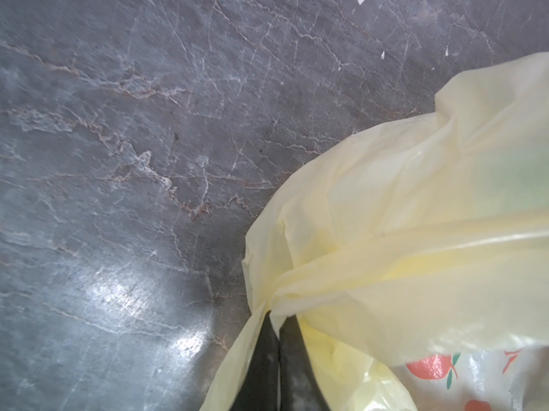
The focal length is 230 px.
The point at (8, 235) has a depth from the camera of 4 inches.
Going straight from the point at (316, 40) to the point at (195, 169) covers 4 inches.
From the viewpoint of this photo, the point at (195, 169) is 4 inches away.
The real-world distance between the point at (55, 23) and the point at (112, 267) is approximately 4 inches.
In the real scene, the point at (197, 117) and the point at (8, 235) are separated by 3 inches, point to point.
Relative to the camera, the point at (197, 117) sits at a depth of 4 inches.
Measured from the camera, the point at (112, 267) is 4 inches away.
